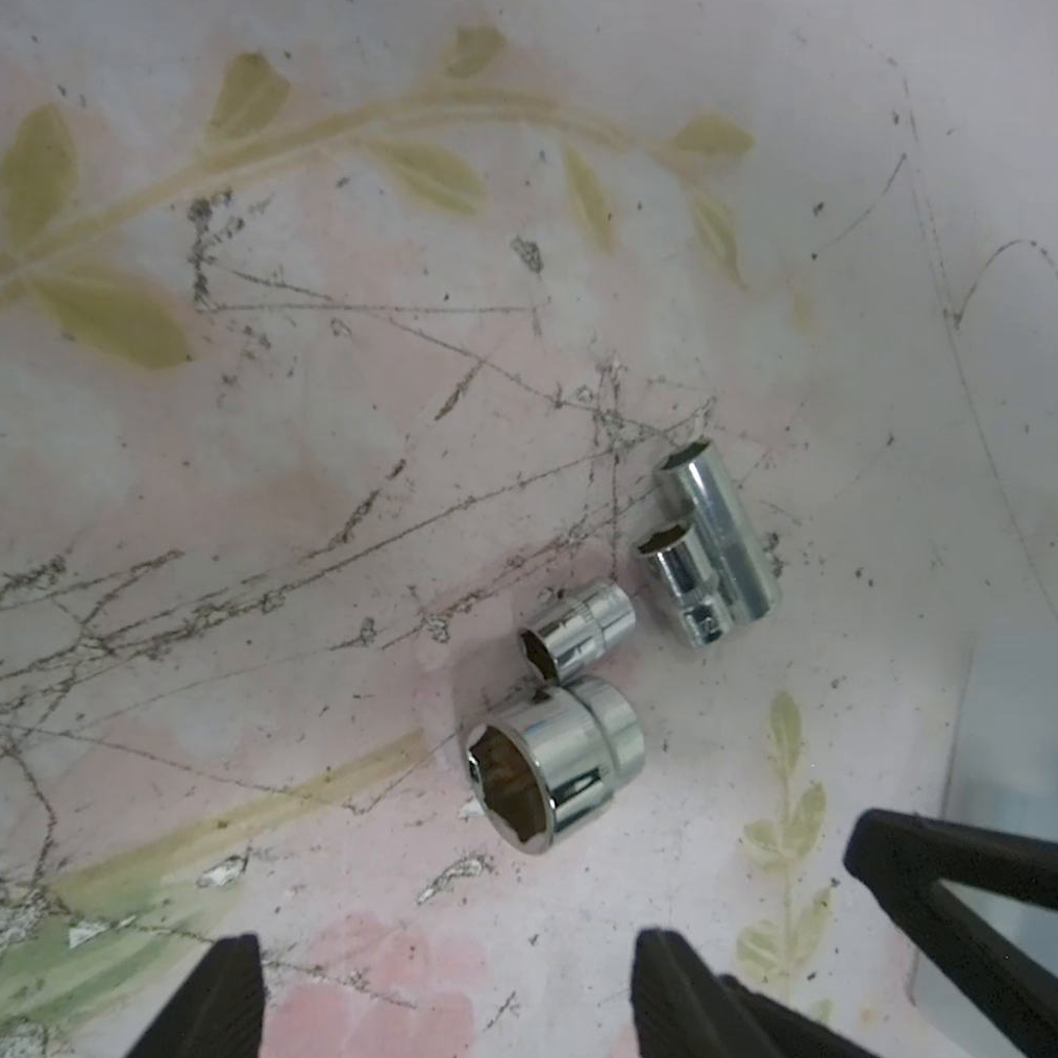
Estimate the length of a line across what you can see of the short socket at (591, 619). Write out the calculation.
Physical size: about 2.9 cm
Endpoints: (533, 666), (626, 593)
Size in pixels = sqrt((626 - 533)^2 + (666 - 593)^2) = 118 px
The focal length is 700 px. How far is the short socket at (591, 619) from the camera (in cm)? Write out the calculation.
Depth = focal length * physical size / size in pixels = 700 * 2.9 / 118 = 17.2 cm
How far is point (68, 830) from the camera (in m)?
0.14
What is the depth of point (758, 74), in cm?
20.3
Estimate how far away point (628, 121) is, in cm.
18.7
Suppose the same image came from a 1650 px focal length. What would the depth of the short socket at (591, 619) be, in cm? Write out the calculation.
Depth = focal length * physical size / size in pixels = 1650 * 2.9 / 118 = 40.6 cm
